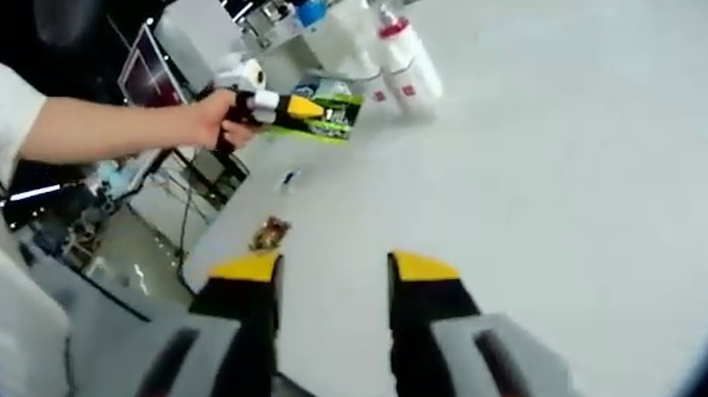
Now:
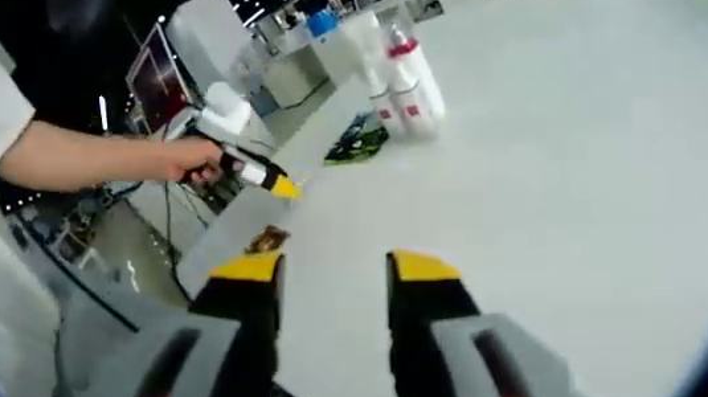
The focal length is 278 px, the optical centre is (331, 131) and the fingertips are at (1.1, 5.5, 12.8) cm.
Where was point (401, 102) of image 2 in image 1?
[396, 83]
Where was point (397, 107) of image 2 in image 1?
[392, 88]
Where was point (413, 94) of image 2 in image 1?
[408, 74]
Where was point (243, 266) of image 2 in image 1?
[241, 266]
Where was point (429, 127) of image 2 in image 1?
[426, 107]
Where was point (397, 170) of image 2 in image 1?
[396, 152]
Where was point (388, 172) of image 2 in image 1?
[387, 155]
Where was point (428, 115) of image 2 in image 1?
[424, 95]
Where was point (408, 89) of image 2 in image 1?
[402, 69]
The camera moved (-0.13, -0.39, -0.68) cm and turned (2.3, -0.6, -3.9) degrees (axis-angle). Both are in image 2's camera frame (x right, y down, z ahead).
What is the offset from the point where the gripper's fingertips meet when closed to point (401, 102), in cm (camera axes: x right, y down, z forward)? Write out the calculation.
Match in image 1: (396, 83)
Lens distortion: small
Without the rotation = (396, 83) rotated by (-2.3, 0.6, 3.9) degrees = (401, 99)
Parallax in y = 99 - 102 = -3 px, too small to triangulate
Depth: about 35.1 cm
Right of the camera: about 9.2 cm
Down from the camera: about -3.7 cm
Offset = (right, down, depth) - fingertips = (9.2, -3.7, 35.1) - (1.1, 5.5, 12.8) = (8.1, -9.2, 22.3) cm
Is that point where the fingertips would close? no
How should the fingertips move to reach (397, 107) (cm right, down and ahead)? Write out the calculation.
Match in image 1: (392, 88)
Lens distortion: small
Without the rotation = (392, 88) rotated by (-2.3, 0.6, 3.9) degrees = (397, 104)
Parallax in y = 104 - 107 = -3 px, too small to triangulate
Depth: about 36.4 cm
Right of the camera: about 8.9 cm
Down from the camera: about -3.1 cm
Offset = (right, down, depth) - fingertips = (8.9, -3.1, 36.4) - (1.1, 5.5, 12.8) = (7.8, -8.6, 23.6) cm
Is that point where the fingertips would close? no
